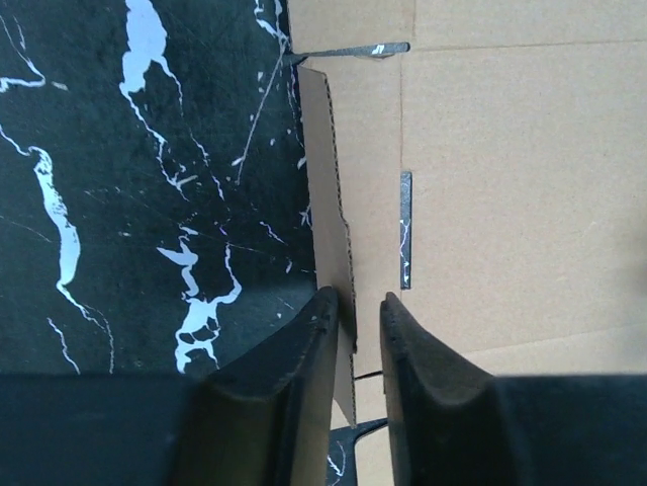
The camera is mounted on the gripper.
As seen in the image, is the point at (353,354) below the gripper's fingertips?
Yes.
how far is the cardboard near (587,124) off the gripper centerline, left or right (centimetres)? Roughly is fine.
From here, 9 cm right.
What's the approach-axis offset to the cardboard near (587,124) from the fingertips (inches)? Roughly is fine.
About 2 in along the axis.
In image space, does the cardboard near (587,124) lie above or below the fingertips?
In the photo, the cardboard near (587,124) is above the fingertips.
